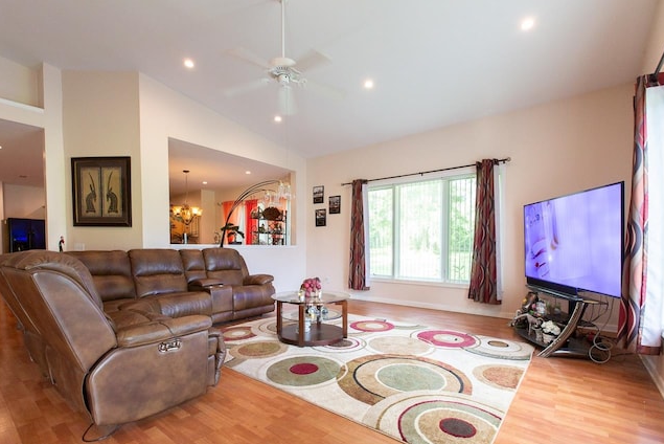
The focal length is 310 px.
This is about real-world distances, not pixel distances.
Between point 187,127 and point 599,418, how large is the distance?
220 inches

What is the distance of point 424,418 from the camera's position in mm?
1953

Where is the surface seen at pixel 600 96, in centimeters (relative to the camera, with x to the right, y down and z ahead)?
(339, -158, 390)

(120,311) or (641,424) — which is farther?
(120,311)

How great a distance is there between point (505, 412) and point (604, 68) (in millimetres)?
3835

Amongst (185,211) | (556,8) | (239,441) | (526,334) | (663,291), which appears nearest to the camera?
(239,441)

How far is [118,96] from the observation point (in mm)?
4310

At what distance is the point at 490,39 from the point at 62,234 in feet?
19.0

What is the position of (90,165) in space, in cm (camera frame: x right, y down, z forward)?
(-336, -78, 432)

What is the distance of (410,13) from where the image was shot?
2918 millimetres

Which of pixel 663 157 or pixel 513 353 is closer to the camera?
pixel 663 157

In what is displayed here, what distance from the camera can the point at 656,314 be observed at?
228 cm

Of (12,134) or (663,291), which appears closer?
(663,291)

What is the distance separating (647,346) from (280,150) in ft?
19.0

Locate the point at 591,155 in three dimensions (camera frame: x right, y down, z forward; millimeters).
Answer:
(3316, -849, 3958)

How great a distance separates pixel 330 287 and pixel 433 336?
3102mm

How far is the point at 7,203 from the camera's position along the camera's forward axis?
24.2 ft

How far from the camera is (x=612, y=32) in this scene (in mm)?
2965

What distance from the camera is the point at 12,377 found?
101 inches

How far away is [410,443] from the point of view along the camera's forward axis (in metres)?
1.72

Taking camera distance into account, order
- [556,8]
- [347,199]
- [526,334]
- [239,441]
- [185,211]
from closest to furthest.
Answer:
[239,441] < [556,8] < [526,334] < [347,199] < [185,211]

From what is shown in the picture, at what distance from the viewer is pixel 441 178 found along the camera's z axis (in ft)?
16.9

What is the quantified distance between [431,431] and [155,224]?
4.28 meters
